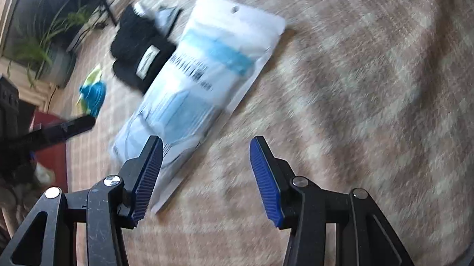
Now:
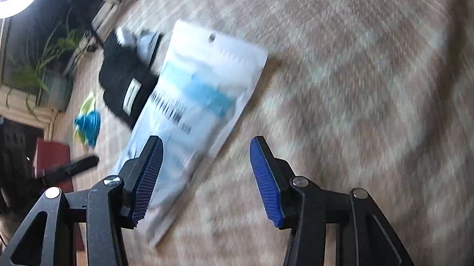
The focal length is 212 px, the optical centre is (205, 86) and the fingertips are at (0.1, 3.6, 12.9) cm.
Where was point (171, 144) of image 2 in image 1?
[189, 101]
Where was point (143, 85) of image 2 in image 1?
[161, 51]
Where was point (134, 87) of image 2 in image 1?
[151, 53]
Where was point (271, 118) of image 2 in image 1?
[287, 77]
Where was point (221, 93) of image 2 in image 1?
[242, 55]
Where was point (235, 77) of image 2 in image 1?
[256, 41]
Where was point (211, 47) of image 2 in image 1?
[233, 17]
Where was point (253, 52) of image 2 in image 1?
[273, 21]
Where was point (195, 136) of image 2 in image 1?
[215, 92]
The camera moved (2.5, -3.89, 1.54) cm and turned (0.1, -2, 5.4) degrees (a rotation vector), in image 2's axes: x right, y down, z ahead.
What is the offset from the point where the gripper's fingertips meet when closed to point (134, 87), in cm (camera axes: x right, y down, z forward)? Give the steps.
In image 1: (151, 53)
Lens distortion: small
Corrected for the turn = (151, 53) rotated by (-0.1, 2, -5.4) degrees = (156, 58)
Shift in y = 58 - 87 = -29 px
Pixels from centre = 58 - 86 = -28 px
Depth = (focal length * move down - pixels from centre * move ahead) / shift = (212 * (-3.89) - (-28) * 1.54) / (-29) = (-824.68 - (-43.12)) / (-29) = -781.56 / (-29) = 27.0 cm
Right of the camera ≈ -9.4 cm
Down from the camera ≈ 0.2 cm
Offset = (right, down, depth) - fingertips = (-9.4, 0.2, 27.0) - (0.1, 3.6, 12.9) = (-9.5, -3.4, 14.1) cm
Between the fingers? no
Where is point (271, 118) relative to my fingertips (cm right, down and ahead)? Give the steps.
In image 1: (287, 77)
Lens distortion: small
Corrected for the turn = (287, 77) rotated by (-0.1, 2, -5.4) degrees = (294, 69)
Shift in y = 69 - 118 = -49 px
Pixels from centre = 69 - 86 = -17 px
Depth = (focal length * move down - pixels from centre * move ahead) / shift = (212 * (-3.89) - (-17) * 1.54) / (-49) = (-824.68 - (-26.18)) / (-49) = -798.5 / (-49) = 16.3 cm
Right of the camera ≈ 5.3 cm
Down from the camera ≈ 2.6 cm
Offset = (right, down, depth) - fingertips = (5.3, 2.6, 16.3) - (0.1, 3.6, 12.9) = (5.2, -1.0, 3.4) cm
Between the fingers? no
